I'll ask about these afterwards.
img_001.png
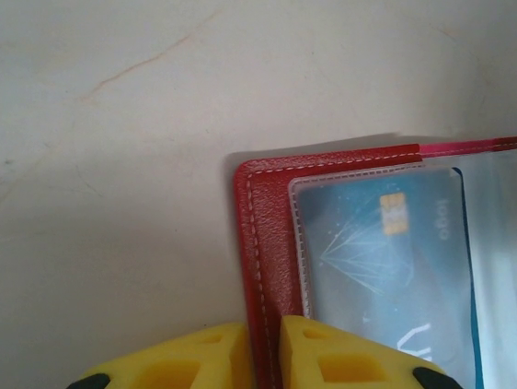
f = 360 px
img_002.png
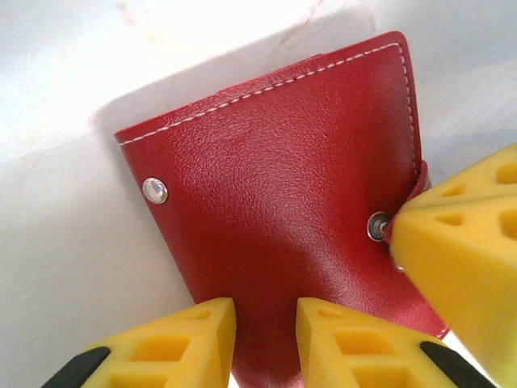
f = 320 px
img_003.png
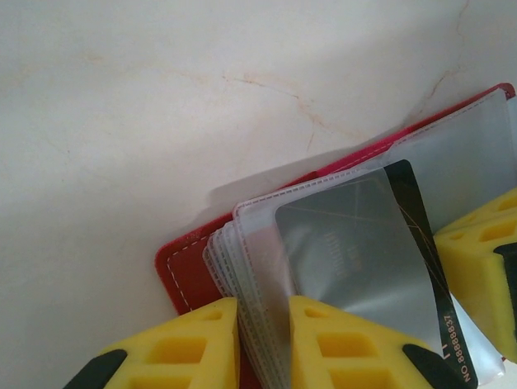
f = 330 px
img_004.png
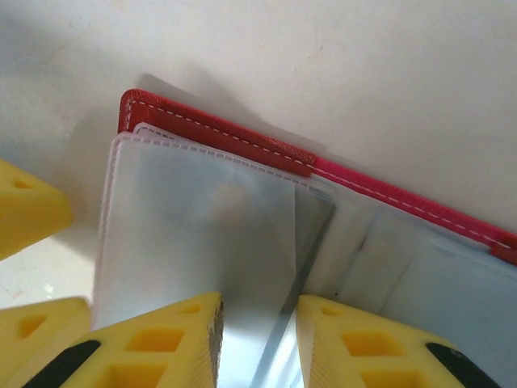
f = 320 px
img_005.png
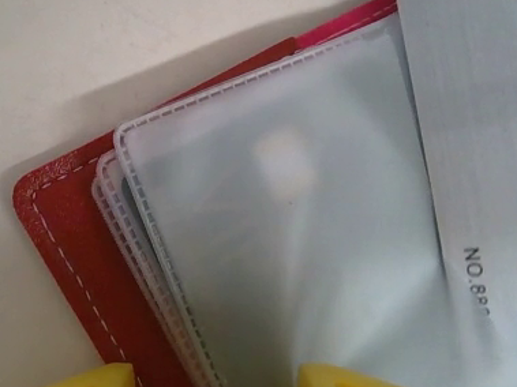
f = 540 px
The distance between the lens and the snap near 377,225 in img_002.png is 9.6 centimeters.
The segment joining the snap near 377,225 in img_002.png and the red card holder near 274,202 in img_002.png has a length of 3.4 centimeters.
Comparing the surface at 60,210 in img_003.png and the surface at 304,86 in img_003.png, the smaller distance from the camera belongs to the surface at 60,210 in img_003.png.
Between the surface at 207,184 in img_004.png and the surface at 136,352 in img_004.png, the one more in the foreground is the surface at 136,352 in img_004.png.
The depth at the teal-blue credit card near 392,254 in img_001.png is 10.3 centimeters.
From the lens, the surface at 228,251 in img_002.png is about 8.5 centimeters away.
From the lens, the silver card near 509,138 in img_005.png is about 9.4 centimeters away.
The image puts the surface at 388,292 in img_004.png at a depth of 8.0 centimeters.
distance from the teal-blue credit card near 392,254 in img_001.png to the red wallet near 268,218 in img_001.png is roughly 3.9 centimeters
